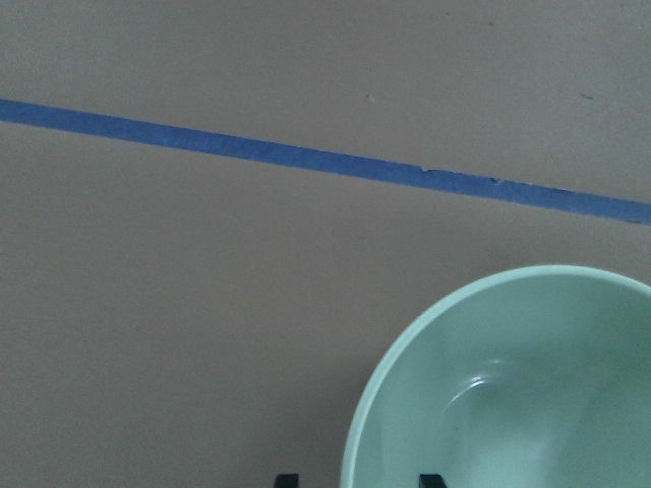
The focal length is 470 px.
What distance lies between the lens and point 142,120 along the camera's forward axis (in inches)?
8.15

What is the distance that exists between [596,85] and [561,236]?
2.98 inches

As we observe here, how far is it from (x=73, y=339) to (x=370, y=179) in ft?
0.455

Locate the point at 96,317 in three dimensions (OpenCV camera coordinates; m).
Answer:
(-0.093, 0.029, 0.191)

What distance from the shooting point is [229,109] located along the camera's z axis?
0.210 meters

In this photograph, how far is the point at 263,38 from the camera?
217 mm

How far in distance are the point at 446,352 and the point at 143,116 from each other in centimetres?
16.2

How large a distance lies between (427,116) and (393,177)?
3.3 cm

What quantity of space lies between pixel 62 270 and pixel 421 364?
5.89 inches

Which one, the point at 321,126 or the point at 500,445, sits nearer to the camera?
the point at 500,445

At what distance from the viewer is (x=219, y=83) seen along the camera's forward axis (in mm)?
212

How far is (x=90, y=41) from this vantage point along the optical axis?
21.3cm

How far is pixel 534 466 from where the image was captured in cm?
18.5

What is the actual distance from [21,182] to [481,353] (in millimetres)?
203

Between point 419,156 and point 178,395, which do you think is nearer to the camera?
point 178,395

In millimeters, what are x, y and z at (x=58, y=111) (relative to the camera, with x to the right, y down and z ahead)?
(-117, -59, 206)

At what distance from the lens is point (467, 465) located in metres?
0.184

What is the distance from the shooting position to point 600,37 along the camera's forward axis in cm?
22.5

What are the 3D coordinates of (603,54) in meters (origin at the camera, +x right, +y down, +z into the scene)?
(0.132, -0.091, 0.223)

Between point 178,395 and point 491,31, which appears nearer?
point 178,395

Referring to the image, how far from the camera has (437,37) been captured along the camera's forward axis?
22.1cm
